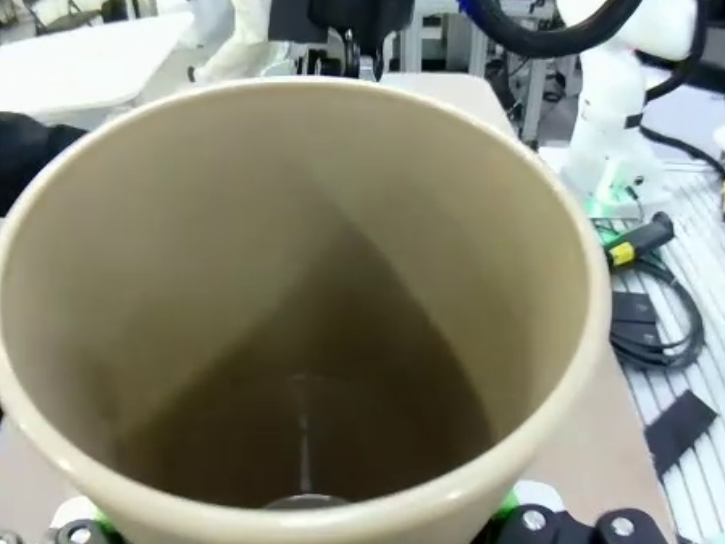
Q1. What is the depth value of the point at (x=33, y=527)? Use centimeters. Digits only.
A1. 39.7

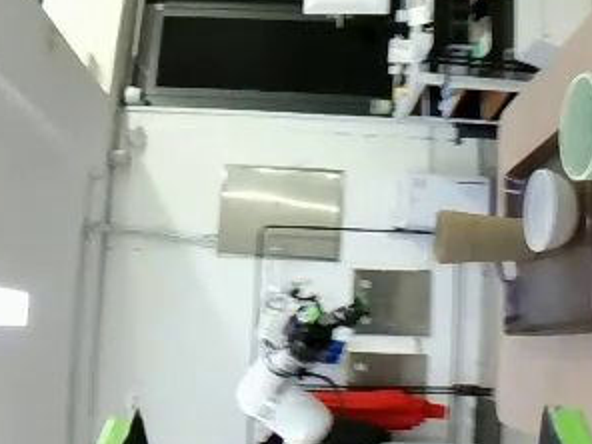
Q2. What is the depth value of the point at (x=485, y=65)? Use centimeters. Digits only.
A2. 330.8

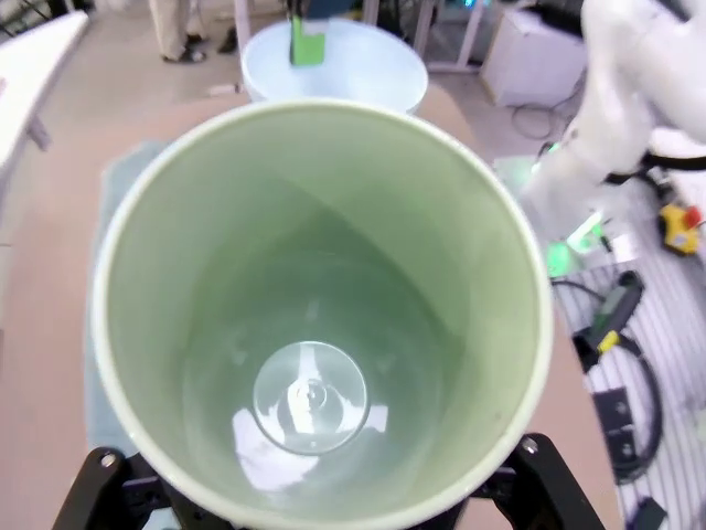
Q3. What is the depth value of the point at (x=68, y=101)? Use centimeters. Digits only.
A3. 186.5

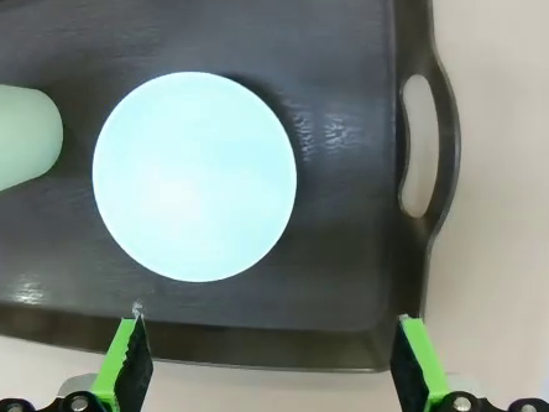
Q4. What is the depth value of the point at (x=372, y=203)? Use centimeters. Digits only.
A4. 27.9

